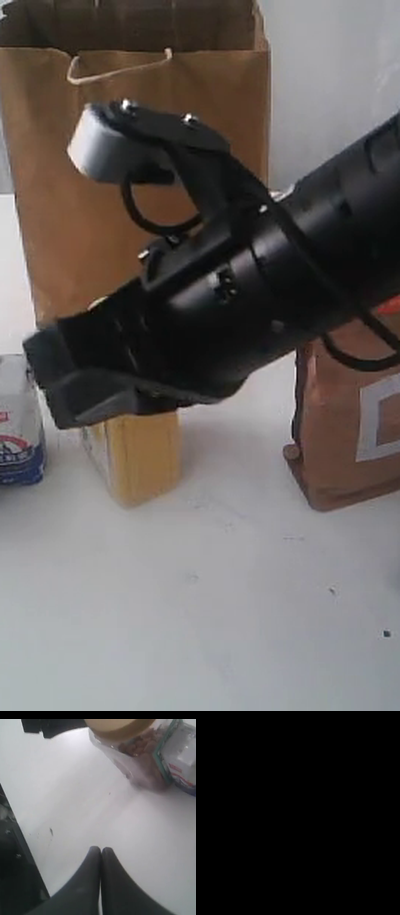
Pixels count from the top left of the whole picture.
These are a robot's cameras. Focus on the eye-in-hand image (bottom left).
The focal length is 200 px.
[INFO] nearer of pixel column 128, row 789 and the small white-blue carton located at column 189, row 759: The small white-blue carton located at column 189, row 759.
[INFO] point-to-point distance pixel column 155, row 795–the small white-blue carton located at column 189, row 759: 12.1 cm.
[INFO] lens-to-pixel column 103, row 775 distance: 40.5 cm.
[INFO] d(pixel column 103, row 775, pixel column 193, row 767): 20.9 cm.
